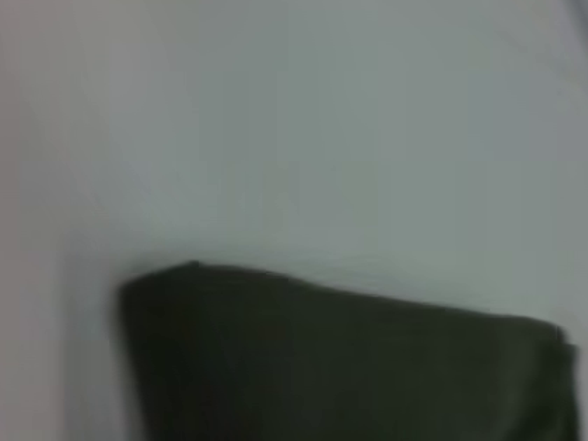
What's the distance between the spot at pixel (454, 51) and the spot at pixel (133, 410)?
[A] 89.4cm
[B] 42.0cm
[B]
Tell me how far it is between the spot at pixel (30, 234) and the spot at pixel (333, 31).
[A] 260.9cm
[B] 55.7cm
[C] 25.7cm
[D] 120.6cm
[C]
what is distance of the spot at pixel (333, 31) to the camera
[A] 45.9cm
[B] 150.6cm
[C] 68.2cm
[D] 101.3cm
[A]
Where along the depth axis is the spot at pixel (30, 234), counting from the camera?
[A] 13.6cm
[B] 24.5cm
[B]
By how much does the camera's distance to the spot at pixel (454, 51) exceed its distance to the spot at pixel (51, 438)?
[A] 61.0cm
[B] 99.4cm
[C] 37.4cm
[C]
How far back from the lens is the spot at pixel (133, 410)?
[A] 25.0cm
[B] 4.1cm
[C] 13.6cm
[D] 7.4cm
[A]
